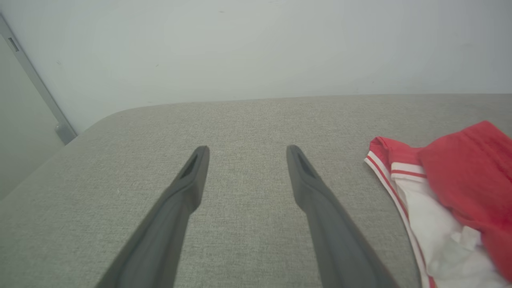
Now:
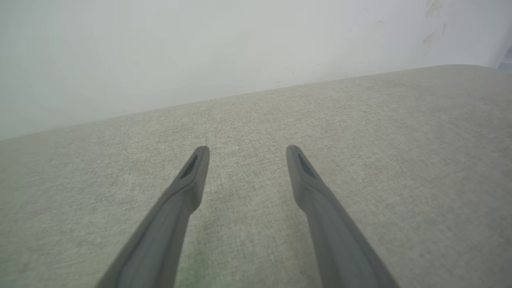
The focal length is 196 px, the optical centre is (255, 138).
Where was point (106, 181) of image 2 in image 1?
[263, 133]
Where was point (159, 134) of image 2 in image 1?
[282, 114]
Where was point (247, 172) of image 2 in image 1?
[343, 142]
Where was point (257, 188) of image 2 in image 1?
[349, 149]
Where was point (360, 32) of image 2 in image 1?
[447, 52]
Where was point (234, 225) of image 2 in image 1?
[338, 162]
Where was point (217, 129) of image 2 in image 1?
[320, 116]
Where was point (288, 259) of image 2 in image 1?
[366, 179]
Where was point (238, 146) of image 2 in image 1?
[336, 128]
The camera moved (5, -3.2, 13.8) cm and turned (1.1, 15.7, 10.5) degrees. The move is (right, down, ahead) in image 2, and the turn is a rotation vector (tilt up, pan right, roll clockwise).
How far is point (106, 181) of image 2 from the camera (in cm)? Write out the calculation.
Same point in image 1: (263, 133)
Lens distortion: small
Corrected for the turn = (263, 133) rotated by (-1.1, -15.7, -10.5) degrees = (208, 140)
Shift in x = 208 - 106 = 102 px
Pixels from centre = 208 - 255 = -47 px
Depth = (focal length * move right - pixels from centre * move ahead) / shift = (196 * 5 - (-47) * 13.8) / 102 = (980 - (-648.6)) / 102 = 1628.6 / 102 = 16.0 cm
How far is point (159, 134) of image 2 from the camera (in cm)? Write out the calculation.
Same point in image 1: (282, 114)
Lens distortion: small
Corrected for the turn = (282, 114) rotated by (-1.1, -15.7, -10.5) degrees = (224, 118)
Shift in x = 224 - 159 = 65 px
Pixels from centre = 224 - 255 = -31 px
Depth = (focal length * move right - pixels from centre * move ahead) / shift = (196 * 5 - (-31) * 13.8) / 65 = (980 - (-427.8)) / 65 = 1407.8 / 65 = 21.7 cm
